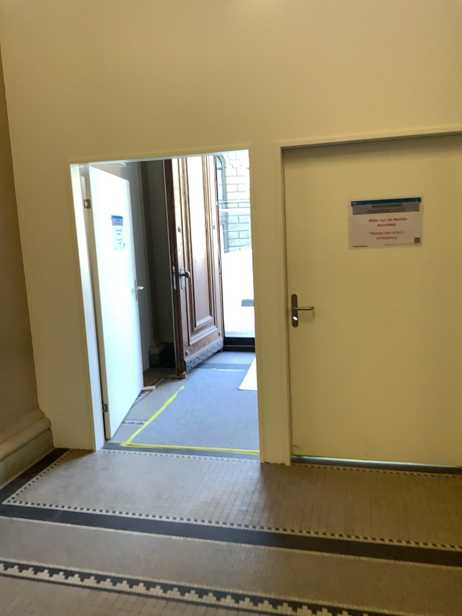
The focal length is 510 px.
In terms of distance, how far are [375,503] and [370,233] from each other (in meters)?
1.54

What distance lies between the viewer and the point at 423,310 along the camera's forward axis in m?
3.08

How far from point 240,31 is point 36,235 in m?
1.87

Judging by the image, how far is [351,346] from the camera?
322cm

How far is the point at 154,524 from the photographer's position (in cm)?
271

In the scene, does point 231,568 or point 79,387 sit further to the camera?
point 79,387

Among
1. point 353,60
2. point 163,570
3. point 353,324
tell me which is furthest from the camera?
point 353,324

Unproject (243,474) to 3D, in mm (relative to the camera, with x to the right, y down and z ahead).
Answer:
(82, 1086, 3217)

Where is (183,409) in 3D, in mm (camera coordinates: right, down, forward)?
(-404, 924, 4387)

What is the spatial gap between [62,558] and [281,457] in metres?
1.47

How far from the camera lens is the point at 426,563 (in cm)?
232

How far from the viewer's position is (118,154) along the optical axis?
3.31 meters

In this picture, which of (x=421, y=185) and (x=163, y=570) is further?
(x=421, y=185)

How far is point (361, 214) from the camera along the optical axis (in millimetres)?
3082

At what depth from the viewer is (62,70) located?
3311 millimetres

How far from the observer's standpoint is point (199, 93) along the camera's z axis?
3.12 metres

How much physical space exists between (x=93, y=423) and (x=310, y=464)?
1550 millimetres

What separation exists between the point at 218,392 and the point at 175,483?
1679 millimetres

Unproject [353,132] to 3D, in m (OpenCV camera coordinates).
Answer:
(0.71, -0.96, 2.92)

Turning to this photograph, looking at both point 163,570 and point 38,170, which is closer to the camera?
point 163,570

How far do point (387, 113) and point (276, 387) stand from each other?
175 centimetres

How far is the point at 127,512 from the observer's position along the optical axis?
2.83 m

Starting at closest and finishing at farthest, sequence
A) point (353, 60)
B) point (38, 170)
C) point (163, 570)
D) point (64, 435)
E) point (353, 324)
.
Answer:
point (163, 570) < point (353, 60) < point (353, 324) < point (38, 170) < point (64, 435)
